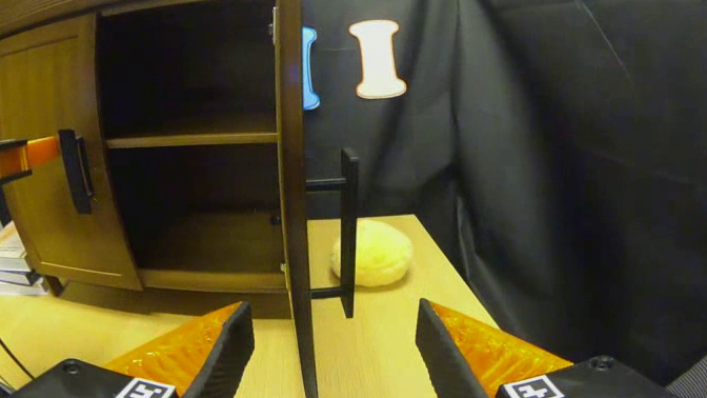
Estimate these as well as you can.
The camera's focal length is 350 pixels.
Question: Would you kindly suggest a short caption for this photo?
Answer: Robot gripper facing an open cupboard

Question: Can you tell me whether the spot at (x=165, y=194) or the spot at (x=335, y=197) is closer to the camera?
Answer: That would be the spot at (x=165, y=194).

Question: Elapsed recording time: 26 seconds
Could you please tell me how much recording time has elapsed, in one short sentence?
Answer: The elapsed recording time is 26 seconds.

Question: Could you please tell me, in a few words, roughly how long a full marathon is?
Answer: About 42.2 kilometres

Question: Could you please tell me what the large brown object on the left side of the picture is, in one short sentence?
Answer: It is a wooden cabinet with its doors open.

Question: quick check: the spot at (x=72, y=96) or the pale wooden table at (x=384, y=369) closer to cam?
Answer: The spot at (x=72, y=96) is in front.

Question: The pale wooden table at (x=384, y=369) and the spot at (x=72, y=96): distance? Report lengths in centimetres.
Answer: Just about 66.7 centimeters.

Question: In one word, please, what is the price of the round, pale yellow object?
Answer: Unknown

